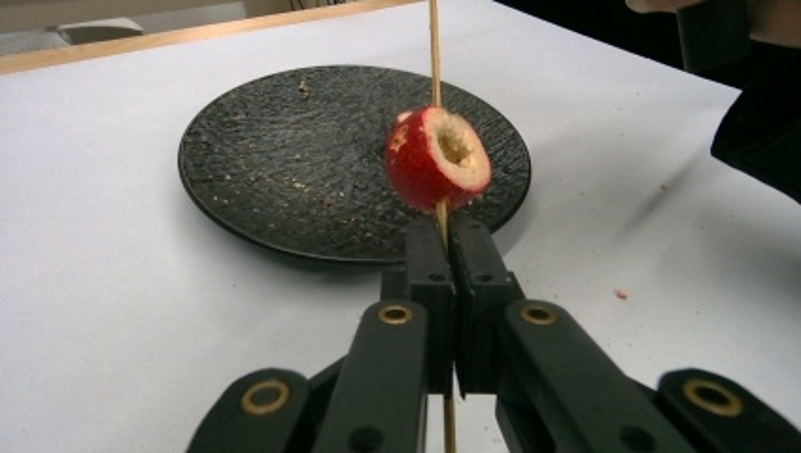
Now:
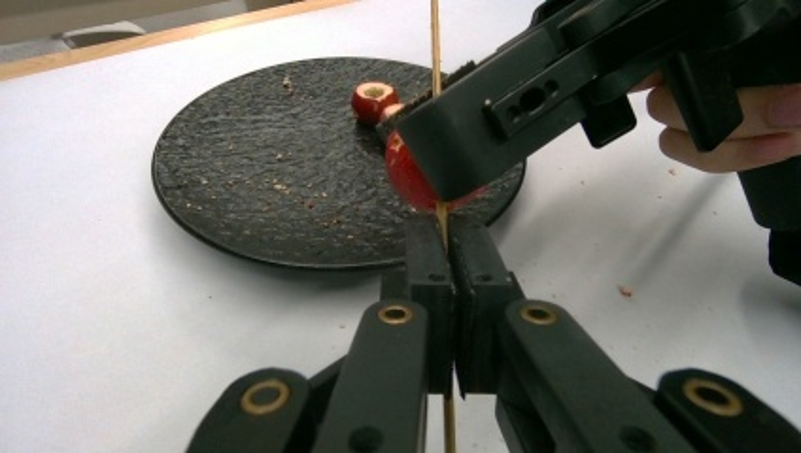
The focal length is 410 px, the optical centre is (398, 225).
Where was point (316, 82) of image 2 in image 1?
[330, 87]
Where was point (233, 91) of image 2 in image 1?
[252, 92]
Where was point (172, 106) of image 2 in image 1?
[193, 104]
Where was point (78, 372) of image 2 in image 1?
[110, 351]
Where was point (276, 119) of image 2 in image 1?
[293, 121]
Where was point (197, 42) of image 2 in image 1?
[211, 43]
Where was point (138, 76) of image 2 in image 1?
[155, 73]
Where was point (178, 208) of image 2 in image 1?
[206, 201]
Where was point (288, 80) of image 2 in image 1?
[303, 84]
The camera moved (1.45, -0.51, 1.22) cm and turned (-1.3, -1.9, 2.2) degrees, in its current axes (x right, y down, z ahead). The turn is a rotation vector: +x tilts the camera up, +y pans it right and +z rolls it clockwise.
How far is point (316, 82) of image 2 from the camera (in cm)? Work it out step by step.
Match in image 1: (330, 87)
Lens distortion: small
With the camera's turn undone = (330, 87) rotated by (1.3, 1.9, -2.2) degrees = (338, 80)
Disparity in x = 338 - 316 = 22 px
Pixels from centre = 338 - 398 = -60 px
Depth = (focal length * move right - pixels from centre * move ahead) / disparity = (410 * 1.45 - (-60) * 1.22) / 22 = (594.5 - (-73.2)) / 22 = 667.7 / 22 = 30.4 cm
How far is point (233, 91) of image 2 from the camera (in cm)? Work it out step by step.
Match in image 1: (252, 92)
Lens distortion: small
With the camera's turn undone = (252, 92) rotated by (1.3, 1.9, -2.2) degrees = (261, 89)
Disparity in x = 261 - 233 = 28 px
Pixels from centre = 261 - 398 = -137 px
Depth = (focal length * move right - pixels from centre * move ahead) / disparity = (410 * 1.45 - (-137) * 1.22) / 28 = (594.5 - (-167.14)) / 28 = 761.64 / 28 = 27.2 cm
